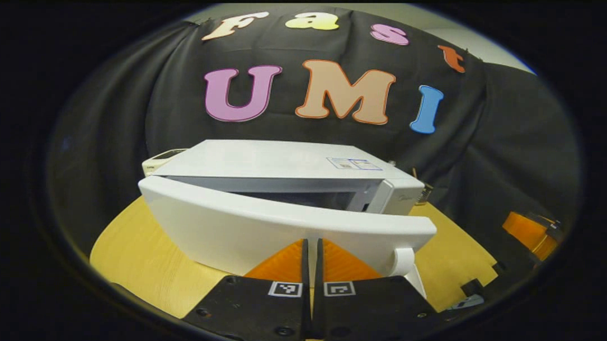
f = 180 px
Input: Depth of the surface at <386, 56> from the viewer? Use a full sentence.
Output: The camera sees the surface at <386, 56> at a depth of 51.5 cm.
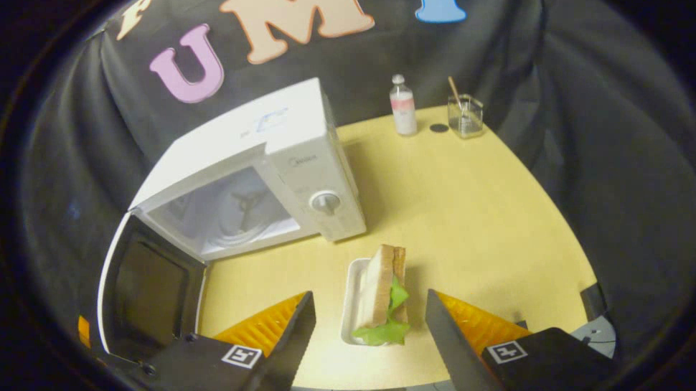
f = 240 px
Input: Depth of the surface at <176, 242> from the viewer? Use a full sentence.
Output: The camera sees the surface at <176, 242> at a depth of 36.6 cm.
